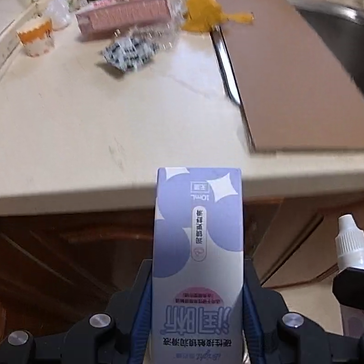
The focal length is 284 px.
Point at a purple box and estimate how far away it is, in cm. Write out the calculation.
Pixel: (197, 266)
Edges: (151, 289), (242, 289)
Size in pixels = 242 - 151 = 91 px
True size ≈ 3.4 cm
Depth = focal length × true size / size in pixels = 284 × 3.4 / 91 = 10.6 cm
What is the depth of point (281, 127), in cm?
26.4
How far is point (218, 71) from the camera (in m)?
0.32
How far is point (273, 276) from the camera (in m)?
0.69
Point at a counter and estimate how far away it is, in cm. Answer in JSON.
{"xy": [95, 142], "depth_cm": 26.0}
